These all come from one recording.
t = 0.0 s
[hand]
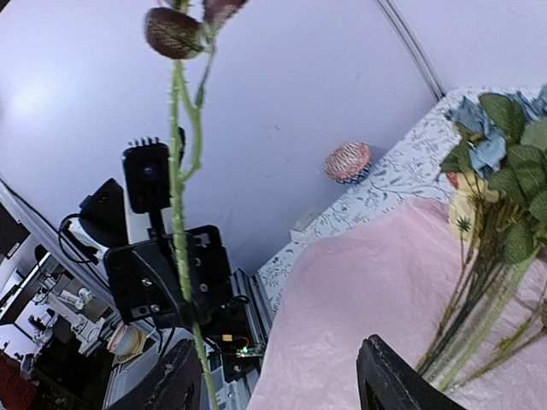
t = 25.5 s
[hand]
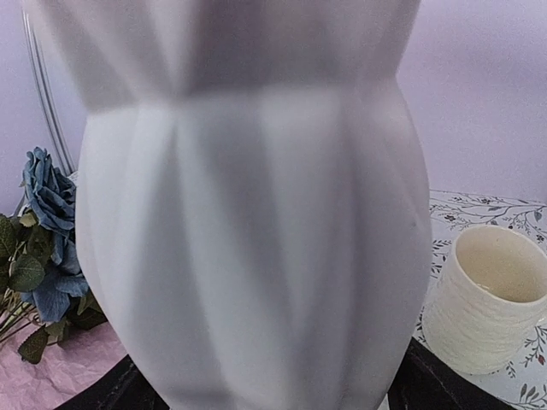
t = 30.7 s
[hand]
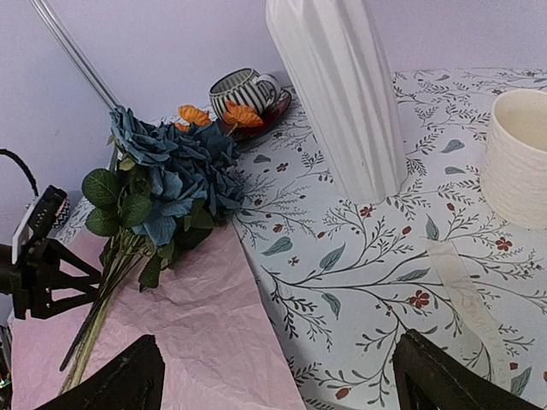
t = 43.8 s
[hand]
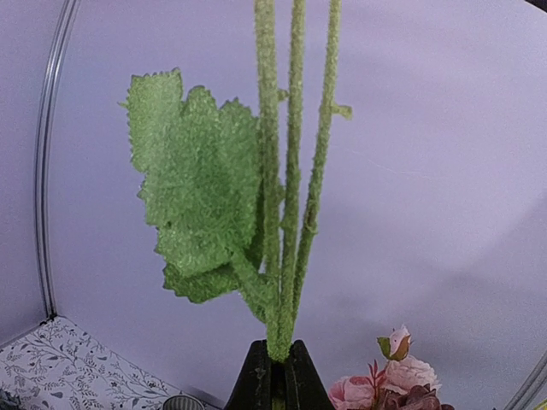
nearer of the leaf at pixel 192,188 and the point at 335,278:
leaf at pixel 192,188
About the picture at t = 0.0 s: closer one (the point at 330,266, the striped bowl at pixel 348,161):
point at 330,266
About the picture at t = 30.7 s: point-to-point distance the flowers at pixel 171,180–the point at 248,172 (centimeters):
14.8
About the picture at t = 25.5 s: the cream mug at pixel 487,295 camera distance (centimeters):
14.3
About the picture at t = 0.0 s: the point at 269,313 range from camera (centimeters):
50.5
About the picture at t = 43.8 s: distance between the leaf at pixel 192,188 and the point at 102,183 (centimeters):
55.6
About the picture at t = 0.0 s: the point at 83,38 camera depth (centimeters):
47.7
